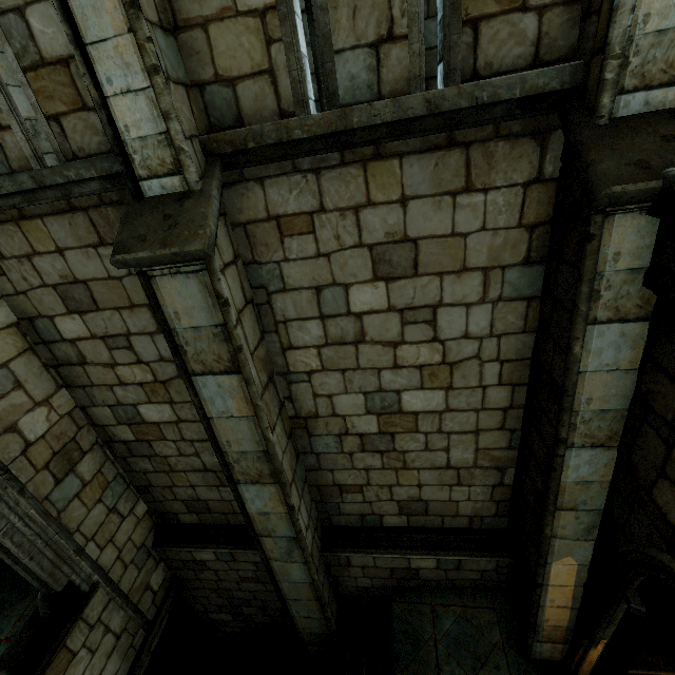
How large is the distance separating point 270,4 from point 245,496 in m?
5.02

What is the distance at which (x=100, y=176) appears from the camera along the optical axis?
3.19 meters

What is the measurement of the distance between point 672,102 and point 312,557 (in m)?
6.41

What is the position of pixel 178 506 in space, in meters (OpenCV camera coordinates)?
(-2.86, 3.05, 6.08)

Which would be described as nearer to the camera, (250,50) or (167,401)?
(250,50)

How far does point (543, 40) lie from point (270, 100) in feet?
7.04

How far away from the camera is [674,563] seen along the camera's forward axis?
8.54 ft

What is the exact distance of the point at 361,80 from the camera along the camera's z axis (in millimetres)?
2748

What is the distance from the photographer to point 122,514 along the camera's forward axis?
5660 mm

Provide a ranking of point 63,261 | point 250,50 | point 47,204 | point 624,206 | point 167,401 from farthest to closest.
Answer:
point 167,401
point 63,261
point 47,204
point 250,50
point 624,206

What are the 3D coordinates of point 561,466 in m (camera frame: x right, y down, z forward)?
(2.22, 1.28, 3.35)

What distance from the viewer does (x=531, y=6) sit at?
243cm

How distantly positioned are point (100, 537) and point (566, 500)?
6468 mm

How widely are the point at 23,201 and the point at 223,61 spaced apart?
253 centimetres

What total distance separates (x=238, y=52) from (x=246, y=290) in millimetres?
2025

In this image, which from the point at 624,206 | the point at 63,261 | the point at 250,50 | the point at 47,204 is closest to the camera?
the point at 624,206

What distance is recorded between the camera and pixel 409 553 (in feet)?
17.9

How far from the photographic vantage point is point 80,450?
16.5ft

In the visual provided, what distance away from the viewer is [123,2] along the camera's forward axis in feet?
7.61

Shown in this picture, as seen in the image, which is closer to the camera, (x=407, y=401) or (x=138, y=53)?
(x=138, y=53)

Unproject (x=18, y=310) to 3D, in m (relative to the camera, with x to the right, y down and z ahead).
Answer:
(-4.01, -0.34, 4.25)

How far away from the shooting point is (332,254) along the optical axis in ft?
11.3

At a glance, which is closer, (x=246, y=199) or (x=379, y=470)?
(x=246, y=199)
